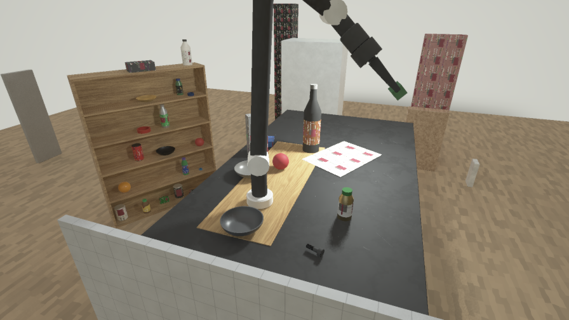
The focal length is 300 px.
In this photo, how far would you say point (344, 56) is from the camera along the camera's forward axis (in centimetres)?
264.2

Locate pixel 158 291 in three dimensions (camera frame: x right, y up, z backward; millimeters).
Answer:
(-263, -275, -635)

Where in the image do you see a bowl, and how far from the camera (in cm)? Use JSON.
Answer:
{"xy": [241, 220], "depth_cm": 92.9}

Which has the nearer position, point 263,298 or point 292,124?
point 263,298

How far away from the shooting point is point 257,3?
2.433 feet

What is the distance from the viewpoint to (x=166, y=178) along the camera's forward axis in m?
2.50

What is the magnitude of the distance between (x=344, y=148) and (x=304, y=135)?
211mm

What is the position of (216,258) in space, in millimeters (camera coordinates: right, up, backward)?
(-123, -179, -550)

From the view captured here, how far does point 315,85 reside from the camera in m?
1.26

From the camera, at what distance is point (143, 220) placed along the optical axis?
2363 millimetres

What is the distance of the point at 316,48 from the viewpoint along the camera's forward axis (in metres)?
2.56

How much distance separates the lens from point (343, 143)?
4.849ft

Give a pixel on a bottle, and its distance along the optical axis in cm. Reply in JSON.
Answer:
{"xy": [345, 204], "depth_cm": 91.2}

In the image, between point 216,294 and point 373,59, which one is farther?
point 373,59

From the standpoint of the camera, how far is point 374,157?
4.394 feet

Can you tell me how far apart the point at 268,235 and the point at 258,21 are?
0.57m

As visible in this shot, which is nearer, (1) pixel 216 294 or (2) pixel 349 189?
(1) pixel 216 294

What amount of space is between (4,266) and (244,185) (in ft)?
6.31

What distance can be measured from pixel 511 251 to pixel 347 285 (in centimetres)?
197.5
